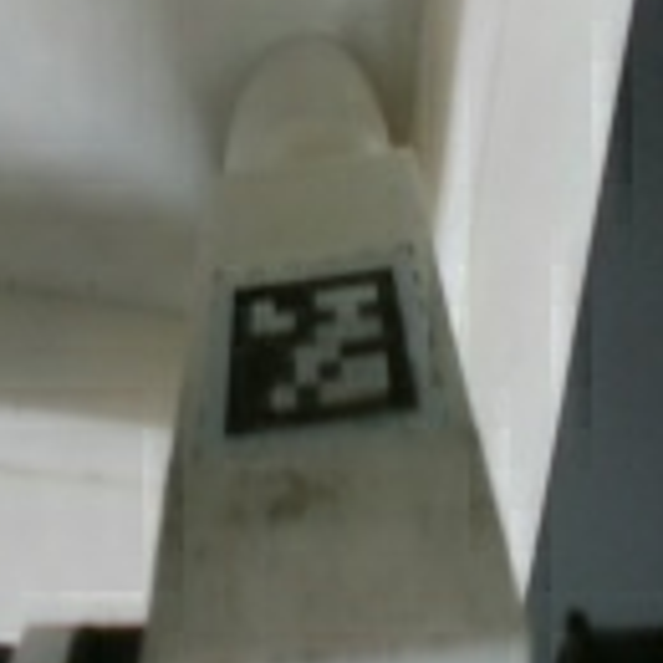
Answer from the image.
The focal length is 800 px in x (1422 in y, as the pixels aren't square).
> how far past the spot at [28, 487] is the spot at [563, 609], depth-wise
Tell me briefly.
About 0.055 m further away.
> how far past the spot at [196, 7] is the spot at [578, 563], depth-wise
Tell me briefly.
About 0.046 m further away.
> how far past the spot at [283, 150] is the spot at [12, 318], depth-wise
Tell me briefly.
About 0.023 m further away.
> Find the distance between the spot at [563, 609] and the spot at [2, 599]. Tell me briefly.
Roughly 0.124 m.
